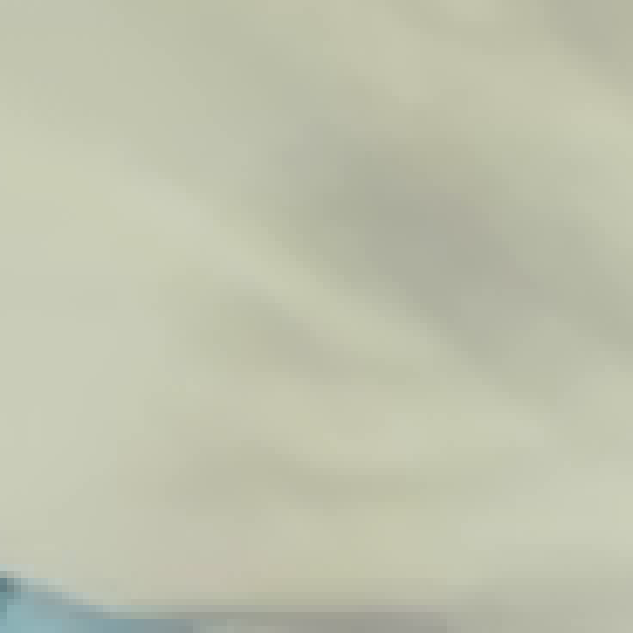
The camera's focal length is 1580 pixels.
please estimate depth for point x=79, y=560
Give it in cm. Roughly 35.4 centimeters
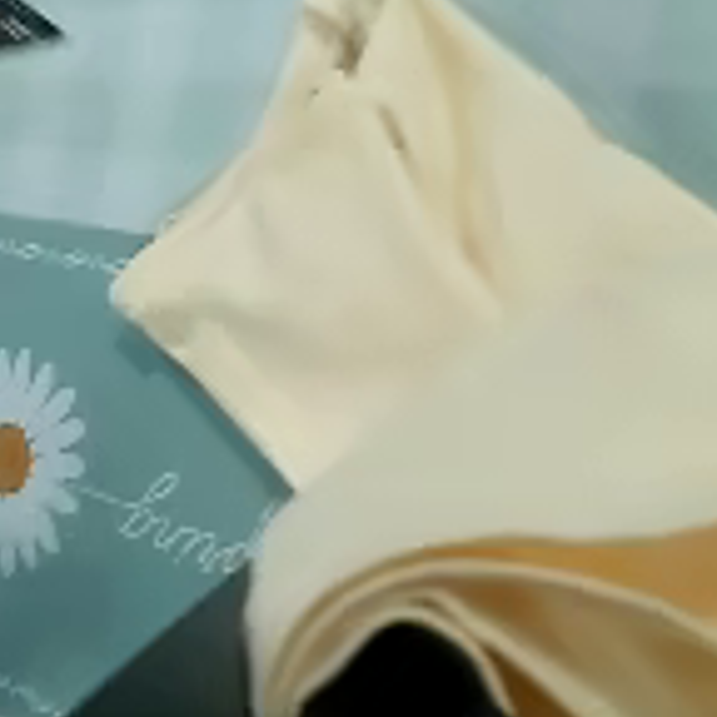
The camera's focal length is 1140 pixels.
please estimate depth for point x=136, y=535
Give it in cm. Roughly 55.3 centimeters
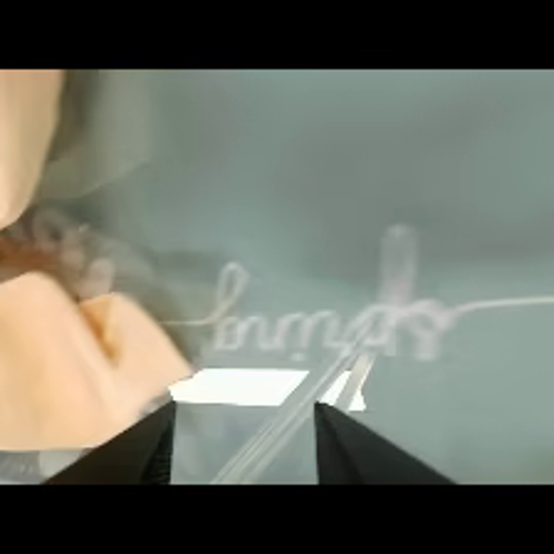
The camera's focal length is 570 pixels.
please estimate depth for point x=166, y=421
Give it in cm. Roughly 17.4 centimeters
